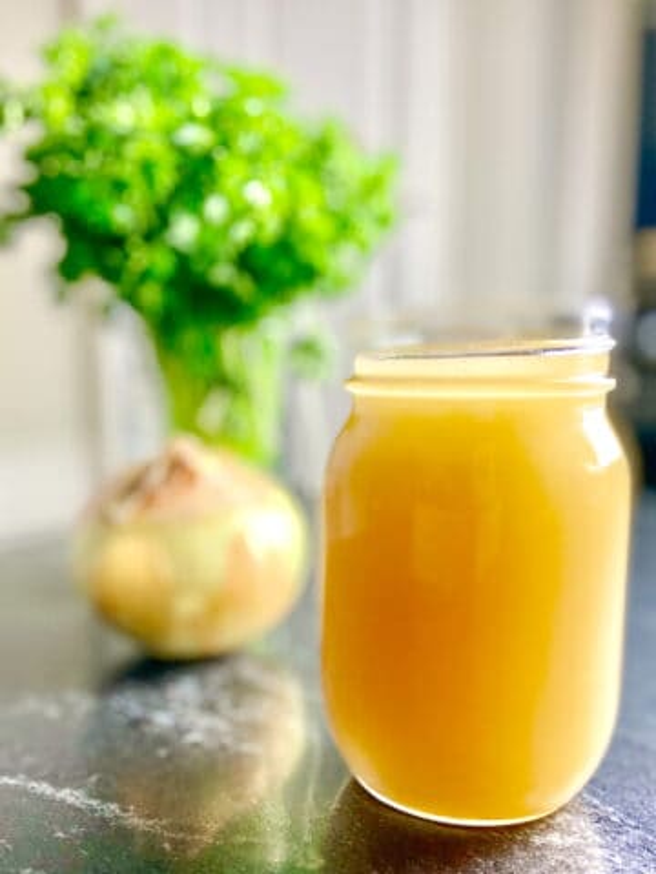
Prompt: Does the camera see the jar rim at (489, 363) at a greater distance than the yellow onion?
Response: No

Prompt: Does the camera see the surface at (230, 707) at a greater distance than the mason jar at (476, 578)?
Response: Yes

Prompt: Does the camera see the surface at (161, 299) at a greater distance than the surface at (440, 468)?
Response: Yes

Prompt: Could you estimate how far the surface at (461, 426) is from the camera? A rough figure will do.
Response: Estimated at 35 cm.

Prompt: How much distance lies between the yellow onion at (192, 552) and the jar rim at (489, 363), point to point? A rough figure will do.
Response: Straight line: 16 cm.

